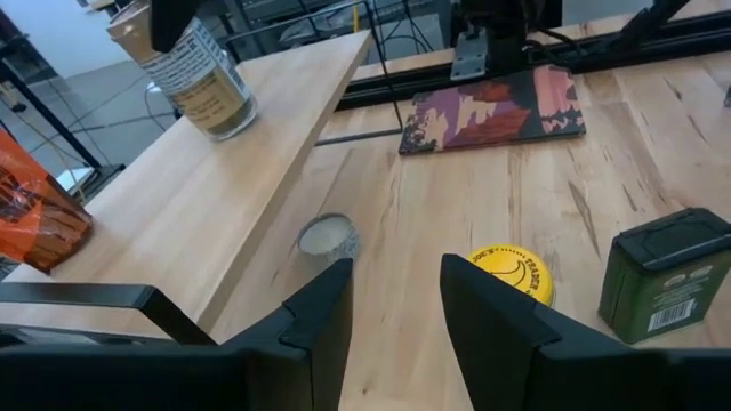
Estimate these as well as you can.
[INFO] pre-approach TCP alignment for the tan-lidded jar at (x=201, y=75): Left by 137 mm; up by 55 mm
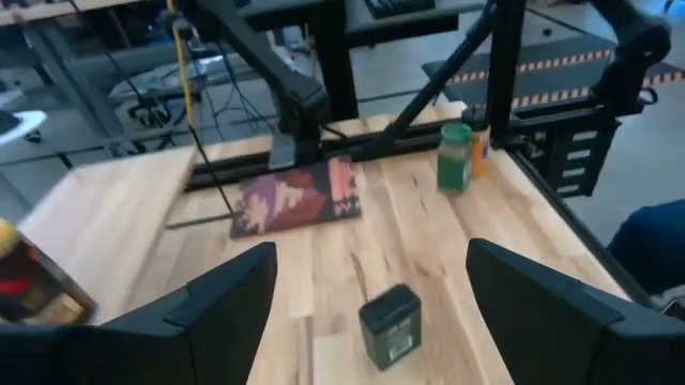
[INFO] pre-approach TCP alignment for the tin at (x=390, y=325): Right by 31 mm; down by 168 mm
